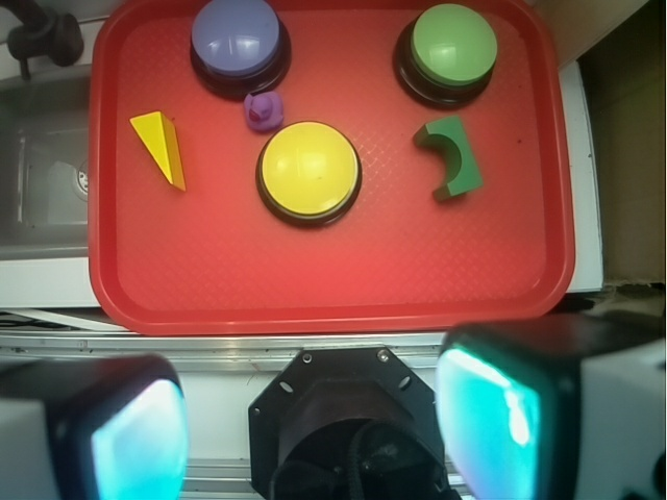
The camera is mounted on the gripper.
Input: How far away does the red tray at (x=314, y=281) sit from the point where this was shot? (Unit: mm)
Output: 288 millimeters.
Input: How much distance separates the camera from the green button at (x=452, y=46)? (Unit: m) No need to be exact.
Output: 0.27 meters.
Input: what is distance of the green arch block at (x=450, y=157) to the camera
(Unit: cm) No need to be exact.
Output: 28 centimeters.
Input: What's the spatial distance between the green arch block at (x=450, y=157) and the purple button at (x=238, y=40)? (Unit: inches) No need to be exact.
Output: 8 inches.
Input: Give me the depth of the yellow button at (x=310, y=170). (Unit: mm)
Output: 263 millimeters.
